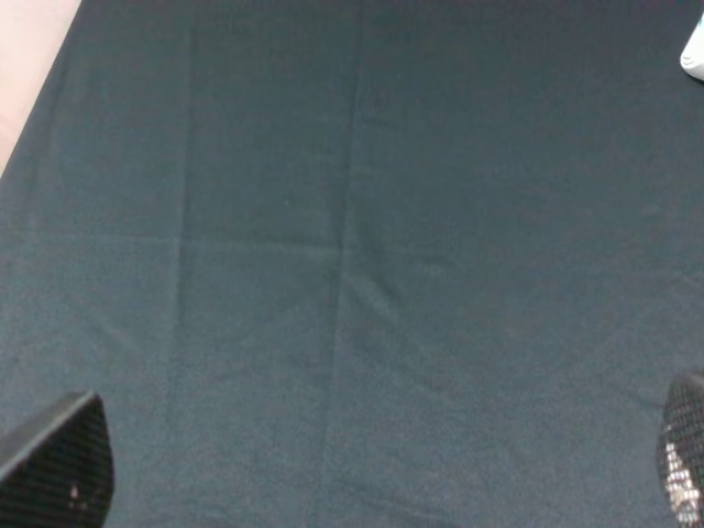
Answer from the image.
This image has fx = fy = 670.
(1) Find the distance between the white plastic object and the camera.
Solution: about 0.500 m
